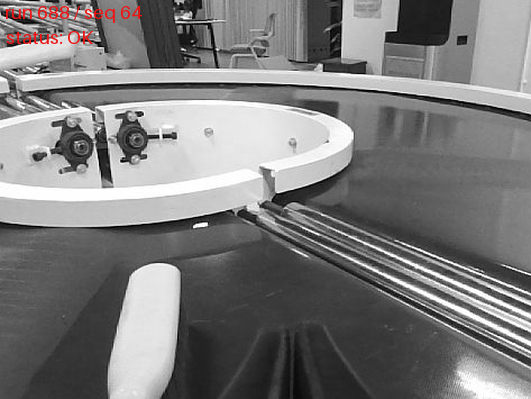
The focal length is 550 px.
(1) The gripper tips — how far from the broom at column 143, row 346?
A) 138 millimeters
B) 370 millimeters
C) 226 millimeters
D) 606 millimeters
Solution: C
